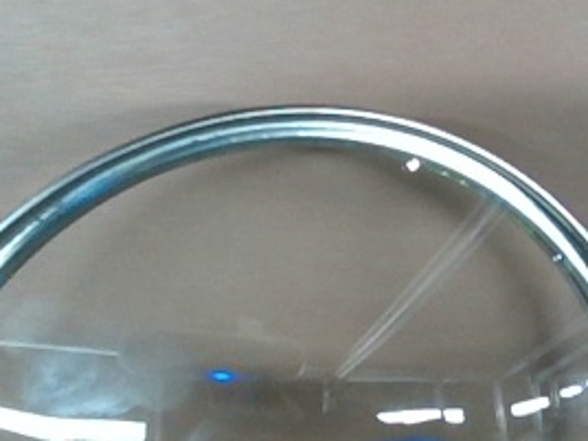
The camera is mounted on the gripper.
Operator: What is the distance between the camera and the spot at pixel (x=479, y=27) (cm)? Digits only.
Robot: 21.1
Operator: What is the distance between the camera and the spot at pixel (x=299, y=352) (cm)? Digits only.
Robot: 22.0
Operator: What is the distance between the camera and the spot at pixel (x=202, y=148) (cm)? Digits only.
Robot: 20.9
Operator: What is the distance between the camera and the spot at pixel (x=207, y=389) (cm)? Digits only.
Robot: 21.9
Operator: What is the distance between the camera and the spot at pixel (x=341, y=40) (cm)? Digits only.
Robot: 21.4
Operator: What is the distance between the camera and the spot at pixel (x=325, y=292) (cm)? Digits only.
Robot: 22.1
